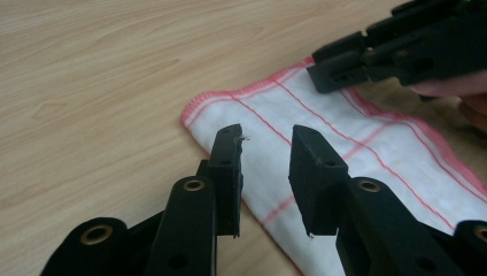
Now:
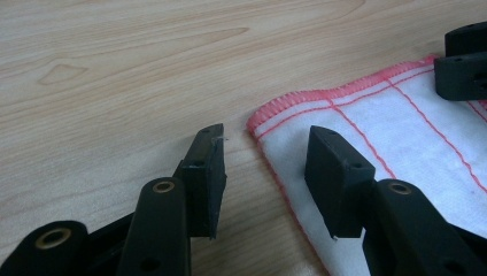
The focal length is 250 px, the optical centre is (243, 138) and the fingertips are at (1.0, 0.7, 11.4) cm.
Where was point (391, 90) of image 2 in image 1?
[277, 87]
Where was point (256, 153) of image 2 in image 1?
[189, 137]
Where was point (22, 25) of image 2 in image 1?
[14, 83]
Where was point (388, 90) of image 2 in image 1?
[275, 87]
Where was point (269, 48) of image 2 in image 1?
[195, 70]
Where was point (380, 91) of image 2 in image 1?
[269, 89]
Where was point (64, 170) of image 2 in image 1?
[61, 167]
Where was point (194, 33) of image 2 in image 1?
[140, 69]
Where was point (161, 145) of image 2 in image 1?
[125, 142]
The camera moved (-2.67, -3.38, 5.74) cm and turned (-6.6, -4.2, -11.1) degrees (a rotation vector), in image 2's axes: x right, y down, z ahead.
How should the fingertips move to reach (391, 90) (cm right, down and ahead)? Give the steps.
Match in image 1: (277, 87)
Lens distortion: small
Without the rotation = (277, 87) rotated by (6.6, 4.2, 11.1) degrees = (310, 65)
Shift in x = 310 - 391 = -81 px
Pixels from centre = 310 - 243 = 67 px
Depth = (focal length × move right - pixels from centre × move ahead) / shift = (250 × (-2.67) - 67 × 5.74) / (-81) = (-667.5 - 384.58) / (-81) = -1052.08 / (-81) = 13.0 cm
Right of the camera = (x - centre x) × depth / focal length = (391 - 243) × 13.0 / 250 = 7.7 cm
Down from the camera = (y - centre y) × depth / focal length = (90 - 138) × 13.0 / 250 = -2.5 cm
From the fingertips = (right, down, depth) - fingertips = (7.7, -2.5, 13.0) - (1.0, 0.7, 11.4) = (6.7, -3.2, 1.6) cm
Is that point where the fingertips would close? no
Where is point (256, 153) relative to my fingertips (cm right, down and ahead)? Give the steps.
Match in image 1: (189, 137)
Lens distortion: small
Without the rotation = (189, 137) rotated by (6.6, 4.2, 11.1) degrees = (211, 100)
Shift in y = 100 - 153 = -53 px
Pixels from centre = 100 - 138 = -38 px
Depth = (focal length × move down - pixels from centre × move ahead) / shift = (250 × (-3.38) - (-38) × 5.74) / (-53) = (-845 - (-218.12)) / (-53) = -626.88 / (-53) = 11.8 cm
Right of the camera = (x - centre x) × depth / focal length = (256 - 243) × 11.8 / 250 = 0.6 cm
Down from the camera = (y - centre y) × depth / focal length = (153 - 138) × 11.8 / 250 = 0.7 cm
From the fingertips = (right, down, depth) - fingertips = (0.6, 0.7, 11.8) - (1.0, 0.7, 11.4) = (-0.4, 0.0, 0.4) cm
Is that point where the fingertips would close? yes
